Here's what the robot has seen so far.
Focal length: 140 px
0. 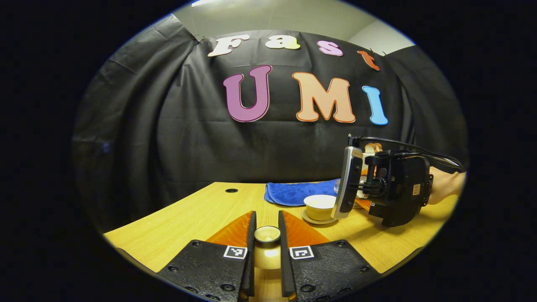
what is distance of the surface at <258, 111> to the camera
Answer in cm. About 57.9 centimetres
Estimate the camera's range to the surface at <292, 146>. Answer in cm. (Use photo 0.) About 61.7 centimetres
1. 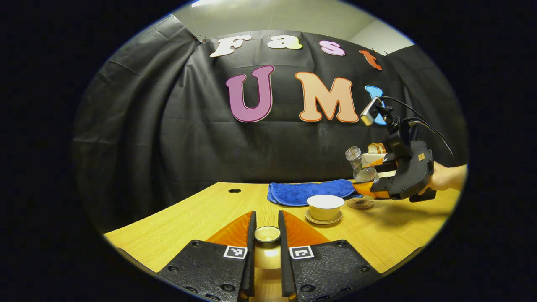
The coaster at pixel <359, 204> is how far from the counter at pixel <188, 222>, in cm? About 45.4 centimetres
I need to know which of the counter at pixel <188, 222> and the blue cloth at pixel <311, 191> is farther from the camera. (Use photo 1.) The blue cloth
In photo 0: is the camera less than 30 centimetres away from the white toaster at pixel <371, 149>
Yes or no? No
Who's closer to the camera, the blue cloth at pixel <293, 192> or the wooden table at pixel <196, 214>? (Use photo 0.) The wooden table
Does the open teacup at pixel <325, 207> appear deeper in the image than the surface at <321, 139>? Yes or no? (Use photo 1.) No
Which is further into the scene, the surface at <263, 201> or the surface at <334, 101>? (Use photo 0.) The surface at <334, 101>
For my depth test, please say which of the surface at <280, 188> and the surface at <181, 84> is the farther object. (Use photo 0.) The surface at <181, 84>
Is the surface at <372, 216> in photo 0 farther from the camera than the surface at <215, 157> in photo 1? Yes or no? No
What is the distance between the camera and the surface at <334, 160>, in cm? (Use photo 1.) About 61.2 centimetres
